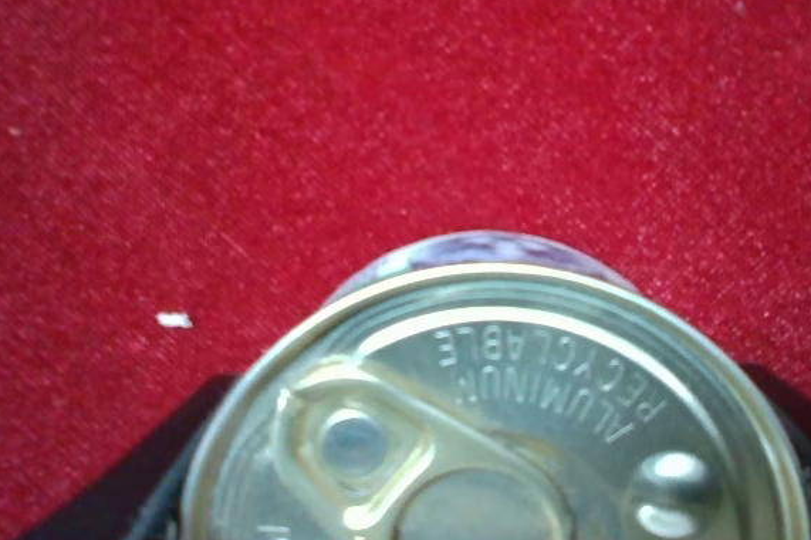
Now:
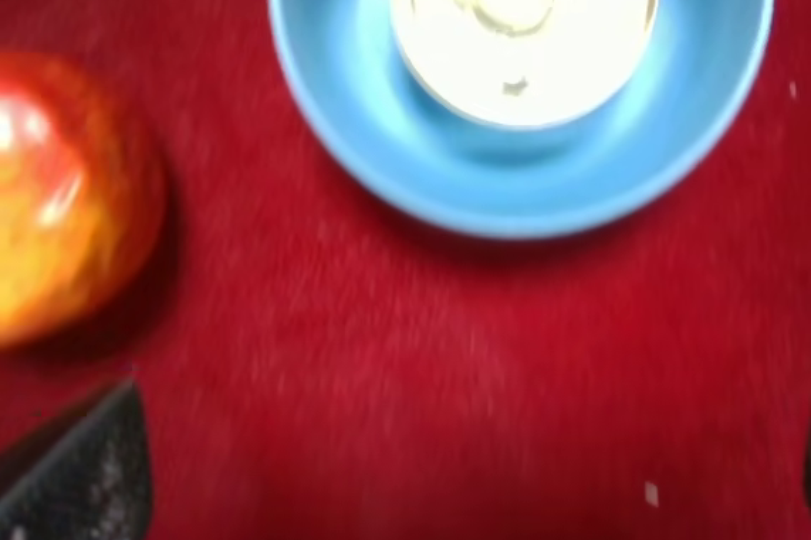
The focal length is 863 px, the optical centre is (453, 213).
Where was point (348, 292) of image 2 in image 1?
out of view
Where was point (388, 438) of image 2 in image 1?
out of view
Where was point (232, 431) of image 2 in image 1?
out of view
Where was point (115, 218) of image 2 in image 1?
out of view
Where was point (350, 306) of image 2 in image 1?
out of view
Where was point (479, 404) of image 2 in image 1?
out of view
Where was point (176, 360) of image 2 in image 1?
out of view
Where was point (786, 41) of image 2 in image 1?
out of view
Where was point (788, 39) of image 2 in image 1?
out of view
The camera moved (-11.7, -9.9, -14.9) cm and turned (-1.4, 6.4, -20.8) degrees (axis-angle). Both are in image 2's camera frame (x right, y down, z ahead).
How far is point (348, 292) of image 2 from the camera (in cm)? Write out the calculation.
Same point in image 1: out of view, so can't triangulate
Depth by eye: about 25.9 cm
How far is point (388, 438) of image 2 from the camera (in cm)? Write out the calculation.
Same point in image 1: out of view, so can't triangulate
Depth by eye: about 26.7 cm
